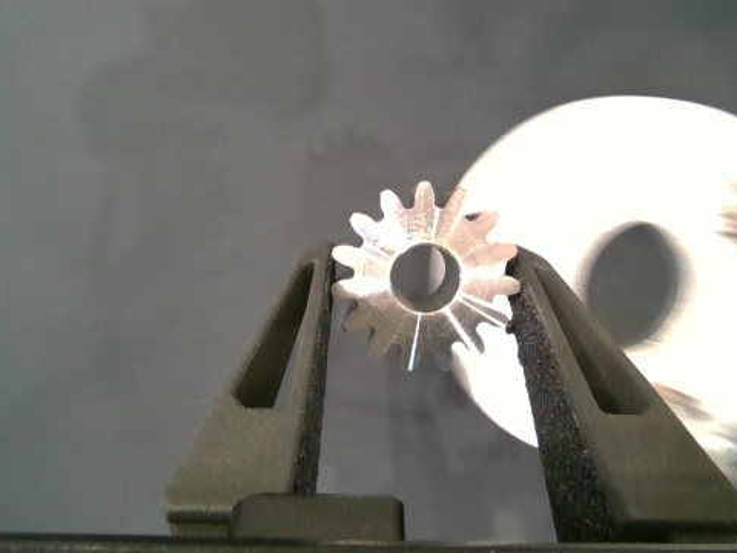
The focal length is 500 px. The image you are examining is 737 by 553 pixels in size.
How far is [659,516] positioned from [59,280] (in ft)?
0.667

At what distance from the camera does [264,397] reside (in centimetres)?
8.5

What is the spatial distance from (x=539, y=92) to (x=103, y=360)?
0.637ft

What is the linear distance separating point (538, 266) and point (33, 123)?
0.620 feet

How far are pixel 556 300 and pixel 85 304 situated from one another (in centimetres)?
17.2

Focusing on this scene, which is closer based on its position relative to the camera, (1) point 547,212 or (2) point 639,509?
(2) point 639,509

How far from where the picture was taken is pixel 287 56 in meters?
0.184

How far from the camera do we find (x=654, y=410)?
0.251 feet

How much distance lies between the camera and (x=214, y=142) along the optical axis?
0.611 ft

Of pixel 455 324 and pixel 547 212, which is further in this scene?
pixel 547 212

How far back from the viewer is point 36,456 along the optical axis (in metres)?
0.196

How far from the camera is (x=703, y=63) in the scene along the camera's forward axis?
18.3 centimetres

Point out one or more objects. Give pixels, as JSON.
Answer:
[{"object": "silver planetary gear", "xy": [424, 284]}]

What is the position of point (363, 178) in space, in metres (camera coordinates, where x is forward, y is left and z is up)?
(0.186, 0.002, 0.036)

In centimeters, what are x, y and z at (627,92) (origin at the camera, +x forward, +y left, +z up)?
(18.4, -9.7, 6.9)

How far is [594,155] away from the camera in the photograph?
178 mm

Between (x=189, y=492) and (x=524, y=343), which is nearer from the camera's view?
(x=189, y=492)

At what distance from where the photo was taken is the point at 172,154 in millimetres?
187
